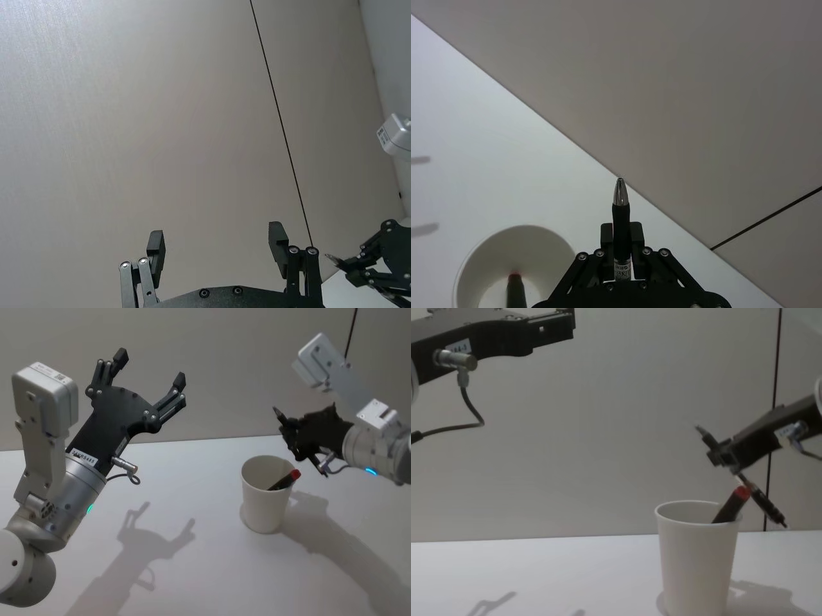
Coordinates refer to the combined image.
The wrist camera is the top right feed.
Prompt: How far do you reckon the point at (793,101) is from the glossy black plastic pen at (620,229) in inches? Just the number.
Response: 8.8

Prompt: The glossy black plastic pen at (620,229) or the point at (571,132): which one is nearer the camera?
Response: glossy black plastic pen at (620,229)

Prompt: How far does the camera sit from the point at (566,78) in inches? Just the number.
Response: 15.3

